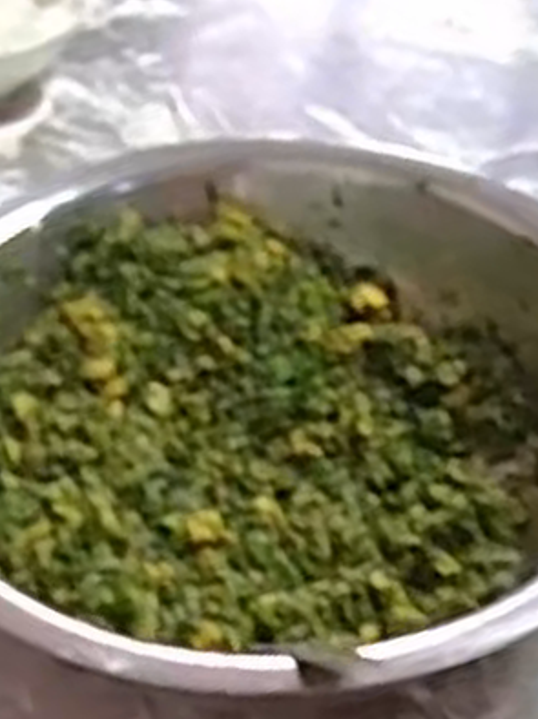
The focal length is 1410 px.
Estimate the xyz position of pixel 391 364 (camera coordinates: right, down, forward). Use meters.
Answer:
(0.051, 0.002, 0.593)

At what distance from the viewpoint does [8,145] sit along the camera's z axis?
0.77 m

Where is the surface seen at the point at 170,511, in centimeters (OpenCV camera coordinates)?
(-3.7, 5.7, 53.2)

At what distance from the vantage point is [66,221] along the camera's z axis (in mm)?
600

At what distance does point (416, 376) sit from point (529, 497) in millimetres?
72

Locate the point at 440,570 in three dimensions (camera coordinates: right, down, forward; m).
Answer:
(0.063, 0.078, 0.531)

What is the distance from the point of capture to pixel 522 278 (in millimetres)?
574

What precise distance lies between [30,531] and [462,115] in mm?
400

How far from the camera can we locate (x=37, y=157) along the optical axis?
0.76 meters

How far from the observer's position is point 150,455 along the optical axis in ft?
1.75

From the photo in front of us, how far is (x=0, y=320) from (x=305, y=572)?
16.4 centimetres

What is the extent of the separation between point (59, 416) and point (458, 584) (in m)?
0.16

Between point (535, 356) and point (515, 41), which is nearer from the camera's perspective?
point (535, 356)

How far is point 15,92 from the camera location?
81.1cm

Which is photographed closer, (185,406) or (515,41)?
(185,406)

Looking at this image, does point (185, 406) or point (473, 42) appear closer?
point (185, 406)

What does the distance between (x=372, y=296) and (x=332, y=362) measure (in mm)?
36

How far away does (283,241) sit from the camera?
625 millimetres

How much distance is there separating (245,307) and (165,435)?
6.5 centimetres

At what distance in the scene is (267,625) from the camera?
0.49 metres

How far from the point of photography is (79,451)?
20.86 inches
